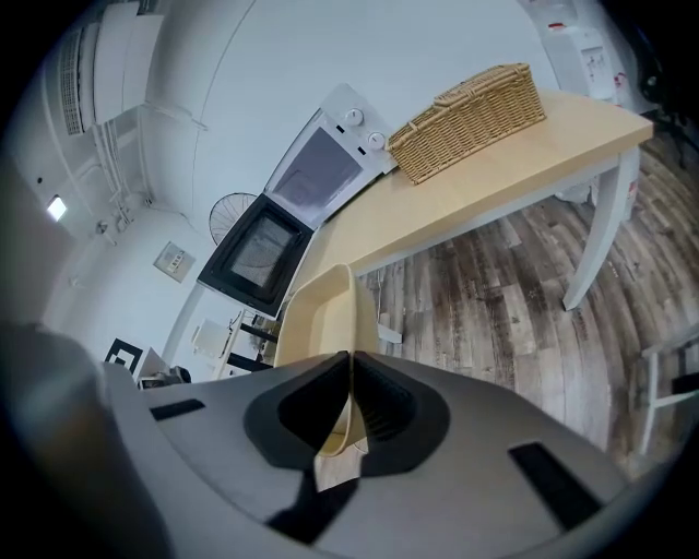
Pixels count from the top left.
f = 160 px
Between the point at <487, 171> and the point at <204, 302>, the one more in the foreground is the point at <487, 171>.
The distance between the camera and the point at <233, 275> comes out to 41.7 cm.
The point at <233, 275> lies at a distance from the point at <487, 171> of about 61.4 cm.
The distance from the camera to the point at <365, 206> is 43.7 cm.
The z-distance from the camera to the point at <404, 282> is 121.2 cm.
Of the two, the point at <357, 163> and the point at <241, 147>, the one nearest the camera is the point at <357, 163>.
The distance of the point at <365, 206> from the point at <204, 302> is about 312.8 cm.
